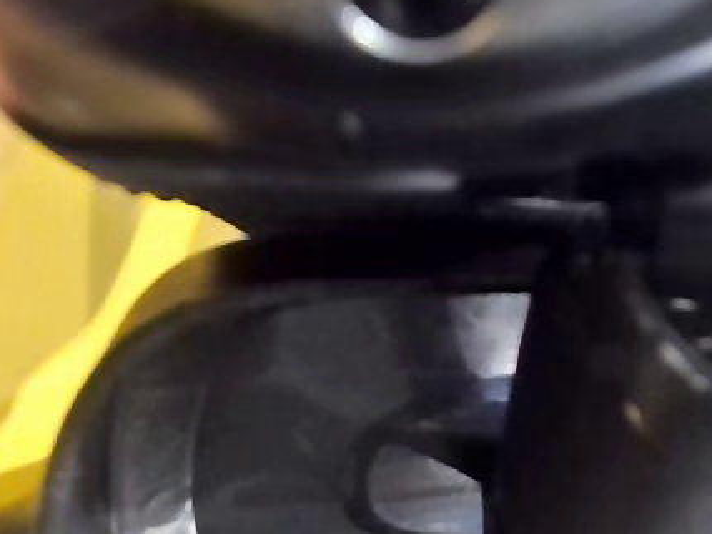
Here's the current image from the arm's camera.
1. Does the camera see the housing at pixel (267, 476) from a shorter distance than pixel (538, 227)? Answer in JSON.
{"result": false}
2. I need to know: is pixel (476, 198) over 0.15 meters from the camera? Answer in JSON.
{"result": false}
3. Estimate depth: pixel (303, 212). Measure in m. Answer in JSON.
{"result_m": 0.064}
